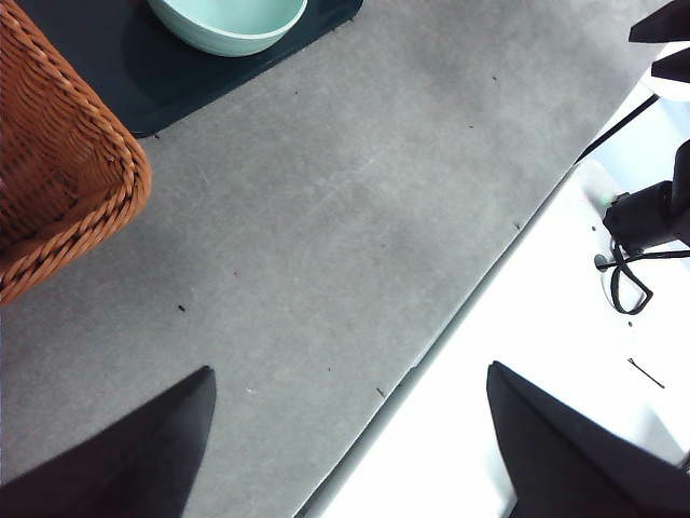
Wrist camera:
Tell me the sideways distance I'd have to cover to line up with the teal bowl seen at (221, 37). Just about 4 inches to the left.
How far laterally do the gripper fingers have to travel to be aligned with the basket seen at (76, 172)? 7 inches to the left or so.
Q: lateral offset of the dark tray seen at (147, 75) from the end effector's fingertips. From here, 6 inches to the left.
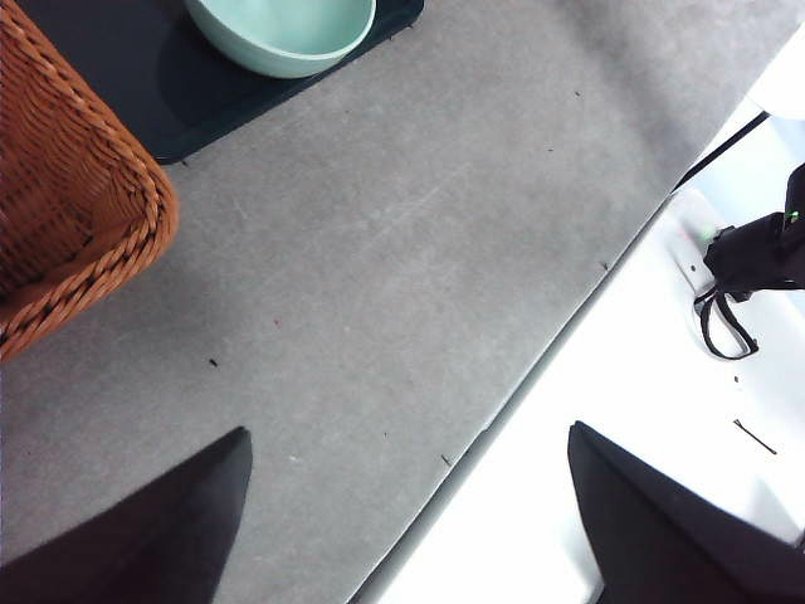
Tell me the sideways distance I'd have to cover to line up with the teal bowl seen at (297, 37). Just about 3 inches to the left.
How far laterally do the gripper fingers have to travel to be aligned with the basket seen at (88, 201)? 7 inches to the left or so.
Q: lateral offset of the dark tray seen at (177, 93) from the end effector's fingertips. From here, 6 inches to the left.
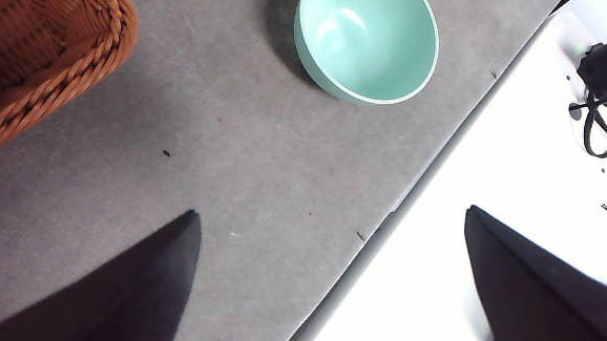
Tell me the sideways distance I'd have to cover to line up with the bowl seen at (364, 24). Just about 1 inch to the right.
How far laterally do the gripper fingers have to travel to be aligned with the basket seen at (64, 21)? 7 inches to the left or so.
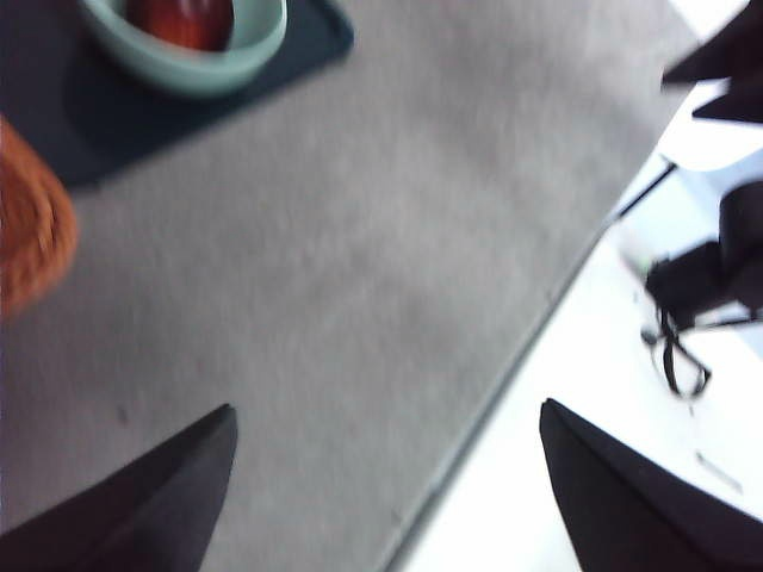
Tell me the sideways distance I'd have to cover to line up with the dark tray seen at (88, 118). Just about 7 inches to the left.
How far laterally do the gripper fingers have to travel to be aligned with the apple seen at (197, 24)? 5 inches to the left or so.
